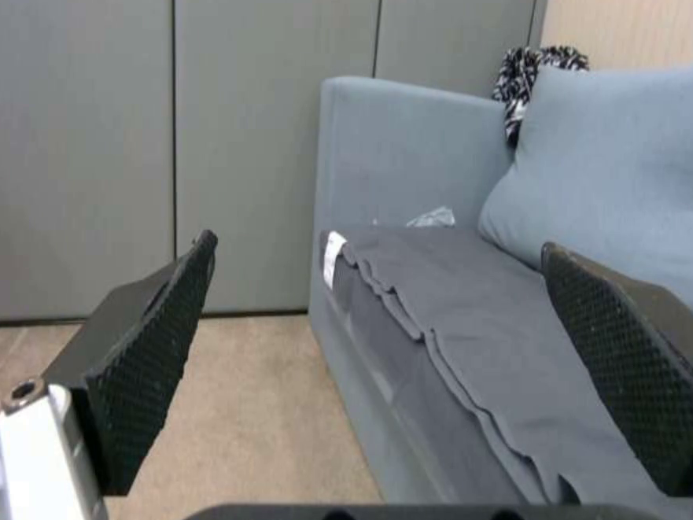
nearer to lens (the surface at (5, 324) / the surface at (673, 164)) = the surface at (673, 164)
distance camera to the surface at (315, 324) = 110.9 cm
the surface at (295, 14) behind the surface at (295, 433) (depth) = 26.7 cm
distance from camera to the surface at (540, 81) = 99.6 cm
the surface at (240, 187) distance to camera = 110.7 cm
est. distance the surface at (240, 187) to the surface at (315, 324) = 36.7 cm
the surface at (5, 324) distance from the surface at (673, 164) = 151.5 cm
